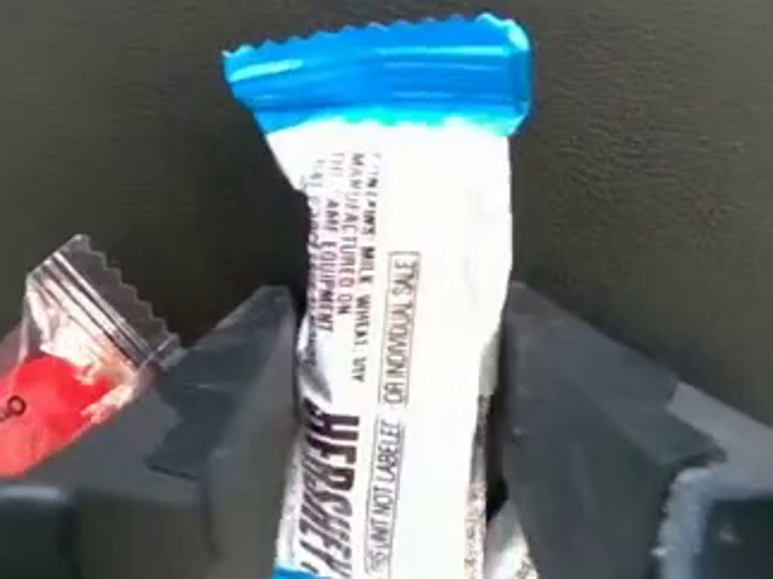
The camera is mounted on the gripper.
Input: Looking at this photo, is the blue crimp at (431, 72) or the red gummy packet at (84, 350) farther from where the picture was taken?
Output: The red gummy packet.
